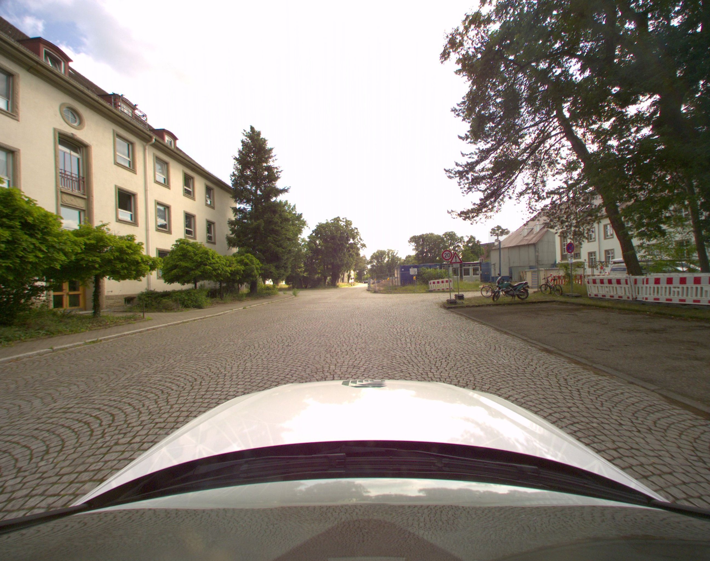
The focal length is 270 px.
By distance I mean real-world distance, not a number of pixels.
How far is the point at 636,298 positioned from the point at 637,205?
3.73 m

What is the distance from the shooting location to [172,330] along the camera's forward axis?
9.68m

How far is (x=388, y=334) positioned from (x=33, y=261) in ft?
31.7

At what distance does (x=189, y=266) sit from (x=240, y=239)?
9.40 metres

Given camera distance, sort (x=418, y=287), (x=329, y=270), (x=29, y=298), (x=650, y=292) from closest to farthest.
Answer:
(x=29, y=298) < (x=650, y=292) < (x=418, y=287) < (x=329, y=270)

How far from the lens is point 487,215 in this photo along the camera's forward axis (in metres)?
18.0

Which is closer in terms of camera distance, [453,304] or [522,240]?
[453,304]

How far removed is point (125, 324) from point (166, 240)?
38.5ft

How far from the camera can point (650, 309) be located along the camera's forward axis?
29.3ft

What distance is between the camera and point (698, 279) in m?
8.78

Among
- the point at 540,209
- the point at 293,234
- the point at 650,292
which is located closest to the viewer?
the point at 650,292

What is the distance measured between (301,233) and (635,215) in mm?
48425

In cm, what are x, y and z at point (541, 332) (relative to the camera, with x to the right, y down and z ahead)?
(483, 142, 709)

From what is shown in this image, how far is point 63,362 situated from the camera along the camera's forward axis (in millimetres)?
5851

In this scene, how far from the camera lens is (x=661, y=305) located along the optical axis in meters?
9.55

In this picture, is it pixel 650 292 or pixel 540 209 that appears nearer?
pixel 650 292

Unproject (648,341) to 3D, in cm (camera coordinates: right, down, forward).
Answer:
(614, 132, 565)

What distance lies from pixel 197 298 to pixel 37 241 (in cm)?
1029

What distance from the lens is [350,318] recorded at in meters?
10.3

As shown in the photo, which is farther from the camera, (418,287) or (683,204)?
(418,287)

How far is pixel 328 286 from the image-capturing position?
220 ft

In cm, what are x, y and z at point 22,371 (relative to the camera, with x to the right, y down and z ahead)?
(-665, 180, 524)

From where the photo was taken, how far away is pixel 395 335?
717cm
